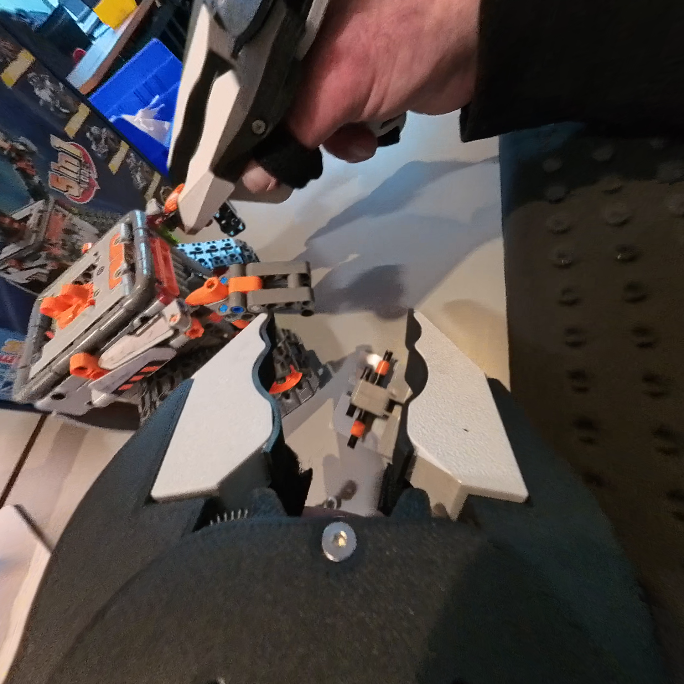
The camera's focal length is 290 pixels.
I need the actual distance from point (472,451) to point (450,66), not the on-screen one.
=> 16.8 cm
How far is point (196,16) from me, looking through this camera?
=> 14.7 cm
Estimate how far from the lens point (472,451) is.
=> 6.8 cm
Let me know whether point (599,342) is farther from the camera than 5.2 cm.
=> yes
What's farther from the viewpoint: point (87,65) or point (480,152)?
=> point (87,65)
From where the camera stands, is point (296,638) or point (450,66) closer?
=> point (296,638)
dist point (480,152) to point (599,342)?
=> 17.6 cm
